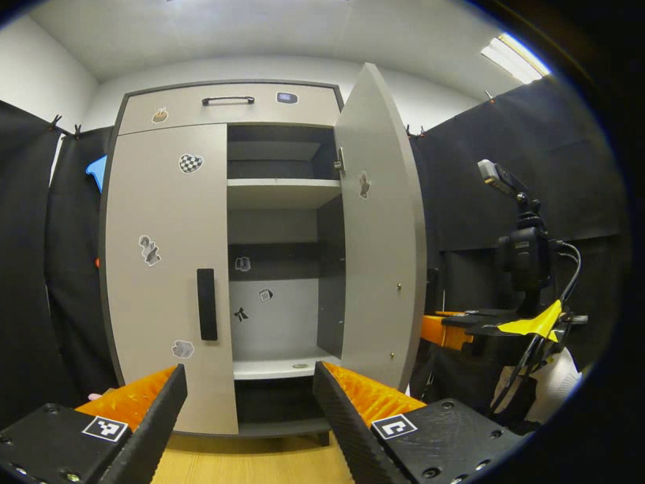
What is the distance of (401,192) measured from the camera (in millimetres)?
298

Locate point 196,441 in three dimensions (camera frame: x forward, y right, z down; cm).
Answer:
(41.5, -28.8, 62.0)

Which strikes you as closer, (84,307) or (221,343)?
(221,343)

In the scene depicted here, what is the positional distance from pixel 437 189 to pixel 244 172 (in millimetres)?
952

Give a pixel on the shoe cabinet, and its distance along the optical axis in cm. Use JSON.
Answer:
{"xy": [257, 255], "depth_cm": 69.8}

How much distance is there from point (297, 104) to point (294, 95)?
33 mm

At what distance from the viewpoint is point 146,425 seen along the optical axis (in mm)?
54

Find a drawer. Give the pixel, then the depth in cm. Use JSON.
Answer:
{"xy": [230, 107], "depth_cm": 45.0}

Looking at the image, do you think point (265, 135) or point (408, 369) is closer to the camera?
point (408, 369)

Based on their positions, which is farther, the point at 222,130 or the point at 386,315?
the point at 222,130

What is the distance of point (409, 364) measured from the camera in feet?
0.866

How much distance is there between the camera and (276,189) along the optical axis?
501 mm

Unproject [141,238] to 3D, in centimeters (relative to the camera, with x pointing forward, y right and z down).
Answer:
(37.3, -32.4, -1.4)

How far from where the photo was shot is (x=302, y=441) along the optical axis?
503mm

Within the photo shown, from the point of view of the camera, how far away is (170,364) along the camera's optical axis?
372 mm

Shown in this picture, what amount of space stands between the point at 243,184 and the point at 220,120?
0.573 ft

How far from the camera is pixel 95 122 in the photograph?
95.3 centimetres

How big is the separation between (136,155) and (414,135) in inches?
52.71

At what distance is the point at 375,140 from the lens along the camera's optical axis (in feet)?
1.121
